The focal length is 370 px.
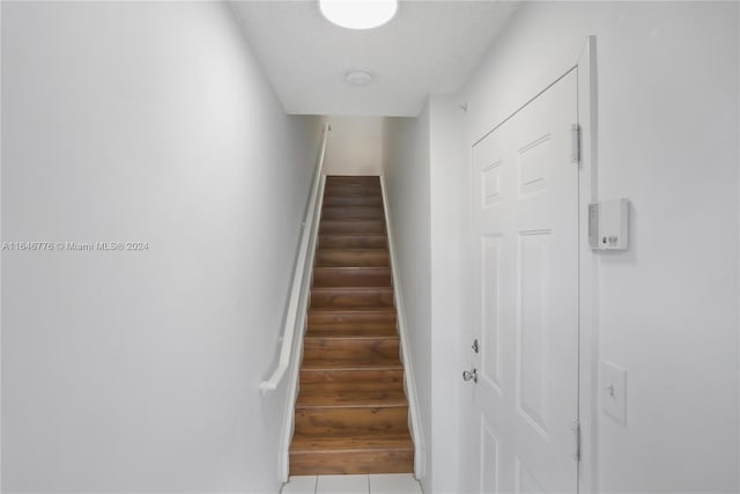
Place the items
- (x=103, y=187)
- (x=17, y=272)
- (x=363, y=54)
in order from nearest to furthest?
(x=17, y=272)
(x=103, y=187)
(x=363, y=54)

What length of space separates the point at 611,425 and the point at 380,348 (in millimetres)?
2188

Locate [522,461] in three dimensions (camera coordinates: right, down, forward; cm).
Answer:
(51, 72, 122)

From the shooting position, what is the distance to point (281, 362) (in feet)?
6.07

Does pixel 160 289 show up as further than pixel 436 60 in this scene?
No

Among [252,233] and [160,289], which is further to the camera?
[252,233]

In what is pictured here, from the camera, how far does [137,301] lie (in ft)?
2.30

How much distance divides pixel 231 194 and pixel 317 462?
6.12 ft

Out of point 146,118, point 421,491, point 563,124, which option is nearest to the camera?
point 146,118

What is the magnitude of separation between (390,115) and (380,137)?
2.79 metres

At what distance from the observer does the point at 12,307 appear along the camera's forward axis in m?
0.47

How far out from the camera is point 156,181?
77cm

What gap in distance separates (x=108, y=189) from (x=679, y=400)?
1061mm

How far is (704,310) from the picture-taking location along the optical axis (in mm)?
601

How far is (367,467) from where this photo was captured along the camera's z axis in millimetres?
2322

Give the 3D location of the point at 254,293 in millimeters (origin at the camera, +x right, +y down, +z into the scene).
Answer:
(-494, 198, 1569)

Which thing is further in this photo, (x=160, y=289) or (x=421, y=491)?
(x=421, y=491)

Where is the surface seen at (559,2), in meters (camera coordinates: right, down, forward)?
(0.51, -0.66, 0.99)

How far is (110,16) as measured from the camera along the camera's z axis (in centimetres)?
63

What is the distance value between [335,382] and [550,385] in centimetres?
192

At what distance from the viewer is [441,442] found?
73.5 inches

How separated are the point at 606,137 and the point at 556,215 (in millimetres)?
246

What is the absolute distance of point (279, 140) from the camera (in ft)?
6.88
